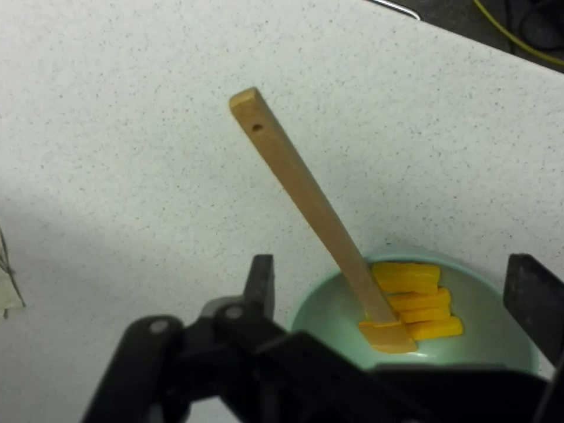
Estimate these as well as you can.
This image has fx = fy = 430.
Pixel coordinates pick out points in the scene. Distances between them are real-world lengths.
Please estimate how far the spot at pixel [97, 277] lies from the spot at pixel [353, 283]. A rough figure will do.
Around 27 centimeters
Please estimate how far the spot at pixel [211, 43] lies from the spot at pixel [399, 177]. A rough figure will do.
Around 17 centimeters
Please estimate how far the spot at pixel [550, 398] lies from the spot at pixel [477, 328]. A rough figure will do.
Around 27 centimeters
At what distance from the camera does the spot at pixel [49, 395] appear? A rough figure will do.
Around 50 centimeters
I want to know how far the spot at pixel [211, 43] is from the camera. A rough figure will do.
Around 32 centimeters
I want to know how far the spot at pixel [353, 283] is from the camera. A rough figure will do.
Around 26 centimeters
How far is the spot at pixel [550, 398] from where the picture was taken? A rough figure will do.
Around 7 centimeters
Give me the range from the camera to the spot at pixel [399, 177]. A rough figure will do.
Around 32 centimeters
